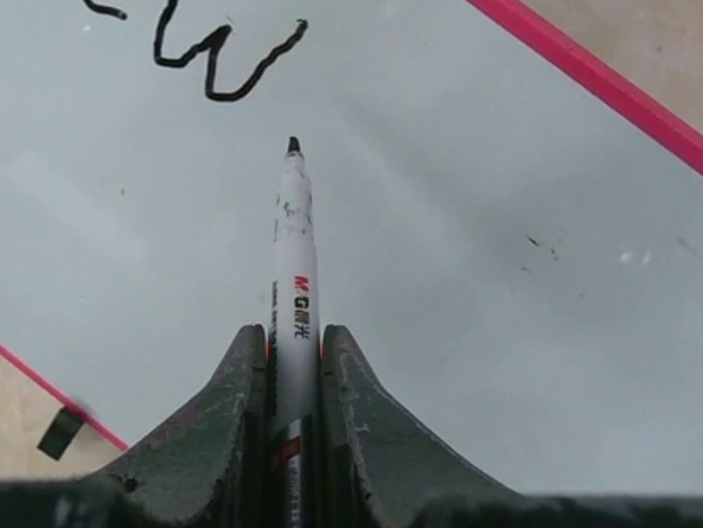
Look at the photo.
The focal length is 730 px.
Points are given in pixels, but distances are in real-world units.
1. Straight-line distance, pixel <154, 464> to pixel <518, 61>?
Just about 13.4 cm.
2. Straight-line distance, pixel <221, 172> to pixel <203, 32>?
Just about 4.5 cm.
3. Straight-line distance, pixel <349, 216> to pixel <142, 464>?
Just about 14.9 cm.
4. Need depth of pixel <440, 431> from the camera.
It's about 25.3 cm away.
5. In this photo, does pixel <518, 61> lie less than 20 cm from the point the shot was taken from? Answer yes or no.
yes
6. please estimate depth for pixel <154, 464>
Its depth is about 7.5 cm.
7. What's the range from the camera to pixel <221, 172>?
Its depth is about 22.9 cm.
